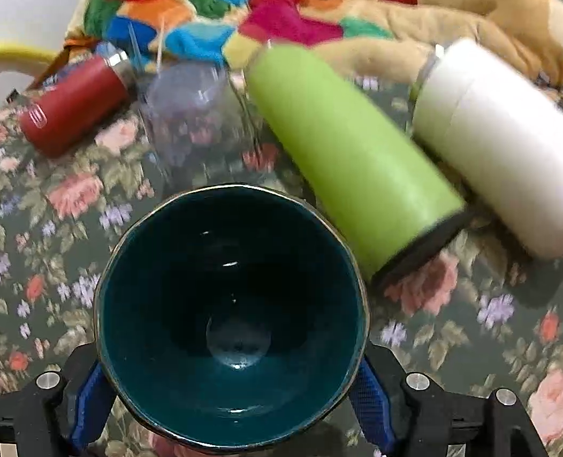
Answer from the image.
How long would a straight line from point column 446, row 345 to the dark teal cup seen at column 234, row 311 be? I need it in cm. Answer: About 12.7 cm
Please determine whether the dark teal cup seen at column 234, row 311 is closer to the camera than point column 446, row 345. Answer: Yep
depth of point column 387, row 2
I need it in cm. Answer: About 52.0 cm
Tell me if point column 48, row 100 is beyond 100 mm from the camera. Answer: Yep
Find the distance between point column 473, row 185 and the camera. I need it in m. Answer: About 0.191 m
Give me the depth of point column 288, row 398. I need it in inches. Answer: About 3.9 in
